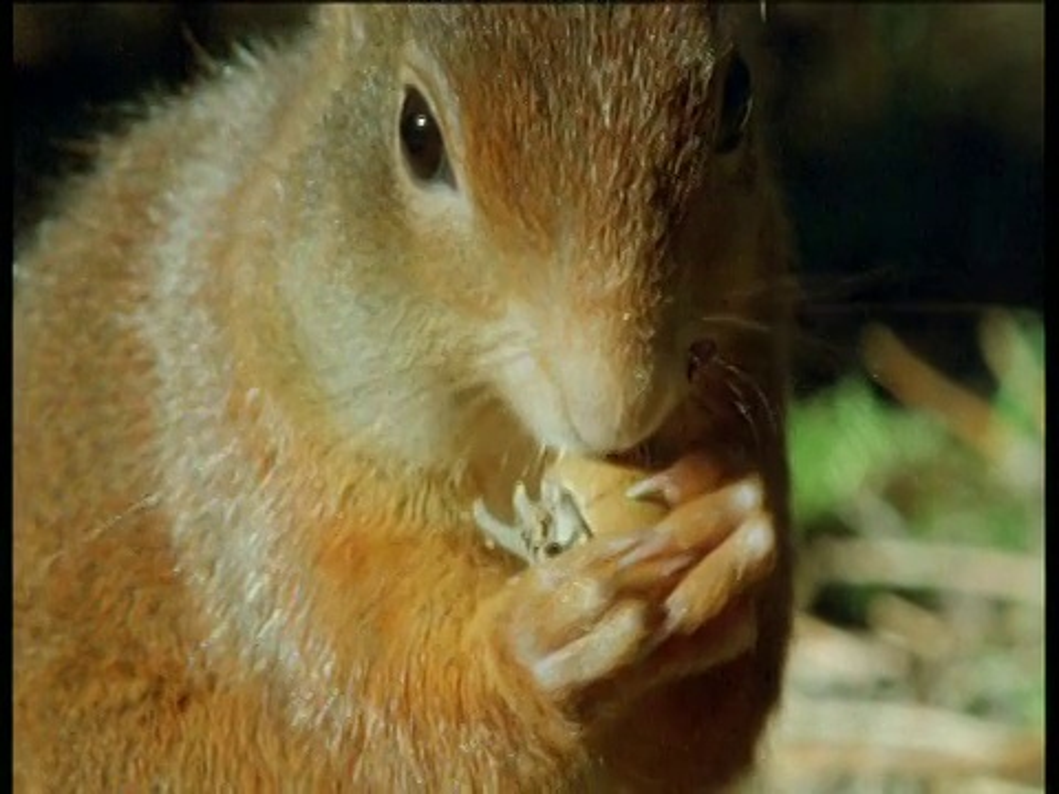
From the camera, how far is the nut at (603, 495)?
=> 10.1 inches.
